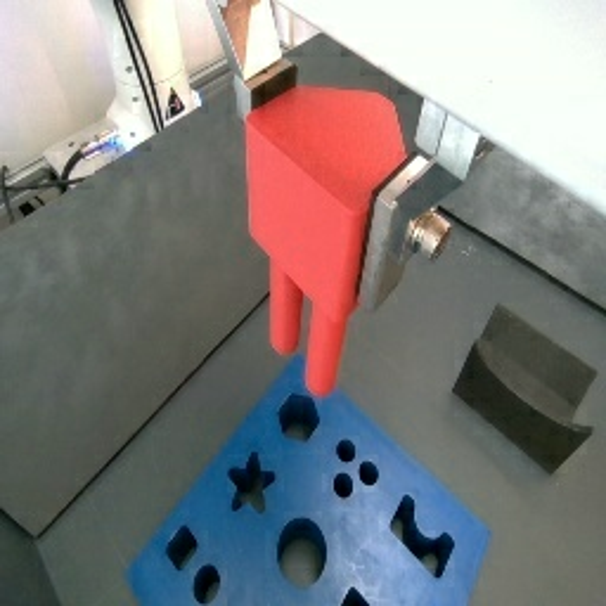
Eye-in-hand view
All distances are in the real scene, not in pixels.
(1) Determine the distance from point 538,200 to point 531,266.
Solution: 75 millimeters
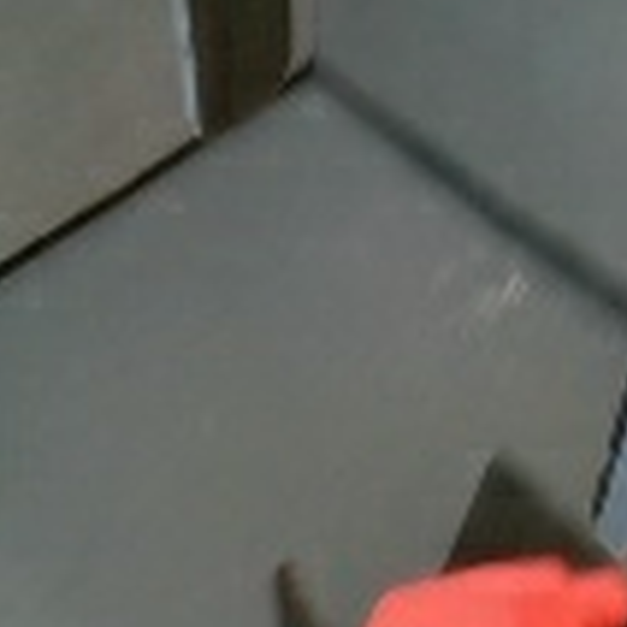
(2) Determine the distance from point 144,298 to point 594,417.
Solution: 216 millimeters
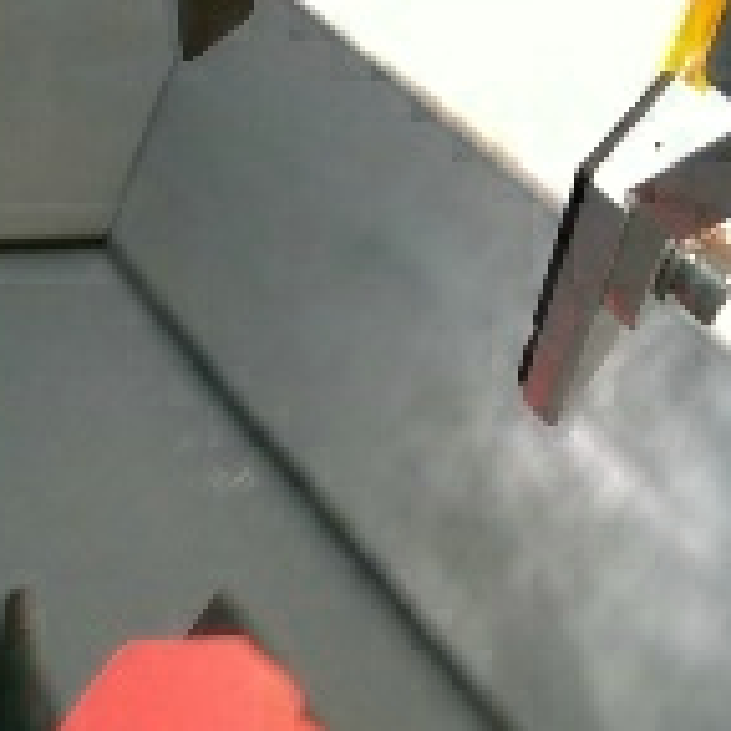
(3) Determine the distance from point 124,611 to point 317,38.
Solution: 358 millimeters
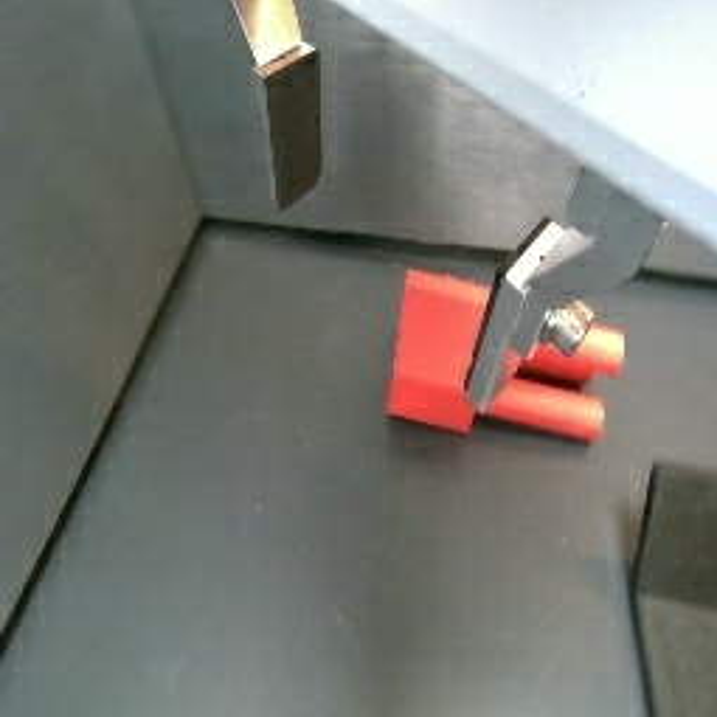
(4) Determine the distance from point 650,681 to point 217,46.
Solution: 340 millimeters
